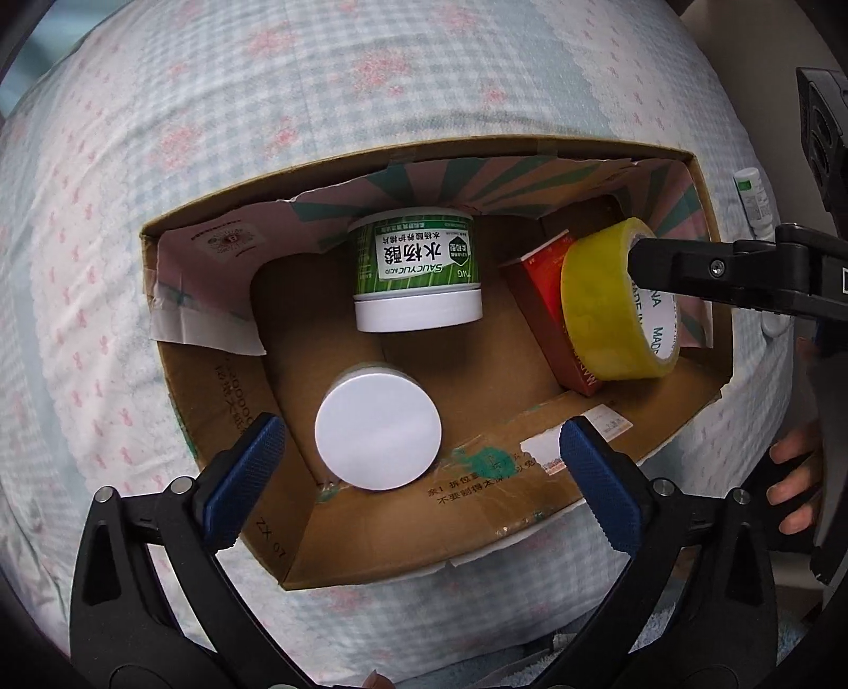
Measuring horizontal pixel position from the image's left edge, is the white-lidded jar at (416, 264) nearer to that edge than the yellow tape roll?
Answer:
yes
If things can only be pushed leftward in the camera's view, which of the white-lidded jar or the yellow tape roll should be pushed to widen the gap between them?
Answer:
the white-lidded jar
